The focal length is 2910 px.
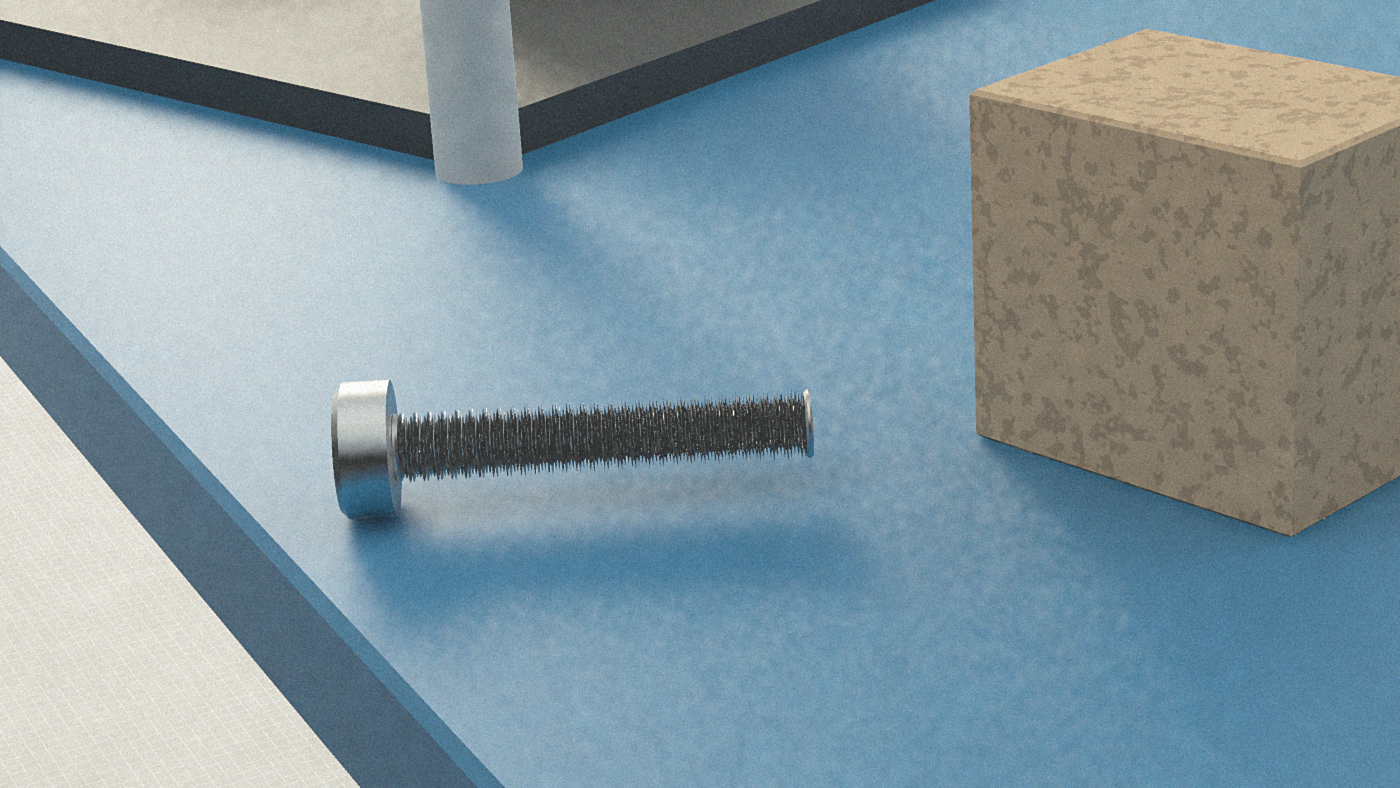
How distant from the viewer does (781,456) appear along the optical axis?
0.500m

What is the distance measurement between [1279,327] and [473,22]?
245mm

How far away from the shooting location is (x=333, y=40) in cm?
72.8

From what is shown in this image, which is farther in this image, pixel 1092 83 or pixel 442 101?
pixel 442 101

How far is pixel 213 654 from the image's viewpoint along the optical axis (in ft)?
6.105

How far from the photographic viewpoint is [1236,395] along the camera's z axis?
1.501 ft

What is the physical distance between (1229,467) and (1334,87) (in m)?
0.064

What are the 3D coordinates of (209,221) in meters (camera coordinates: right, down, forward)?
(-0.107, -0.038, 0.636)

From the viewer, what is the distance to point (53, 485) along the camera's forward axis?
83.76 inches

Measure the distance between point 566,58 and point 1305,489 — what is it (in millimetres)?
291

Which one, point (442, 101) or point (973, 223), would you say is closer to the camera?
point (973, 223)

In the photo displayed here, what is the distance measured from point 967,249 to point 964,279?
0.018 m

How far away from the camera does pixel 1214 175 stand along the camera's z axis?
447 millimetres

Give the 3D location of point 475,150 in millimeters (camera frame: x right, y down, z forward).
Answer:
(-50, -54, 647)

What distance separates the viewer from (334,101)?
68.5 cm

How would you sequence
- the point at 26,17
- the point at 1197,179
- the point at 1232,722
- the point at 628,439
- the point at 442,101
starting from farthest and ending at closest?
the point at 26,17 → the point at 442,101 → the point at 628,439 → the point at 1197,179 → the point at 1232,722

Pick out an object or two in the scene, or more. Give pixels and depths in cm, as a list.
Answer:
- bolt (457,444): 47.9 cm

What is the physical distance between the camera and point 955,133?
665 mm
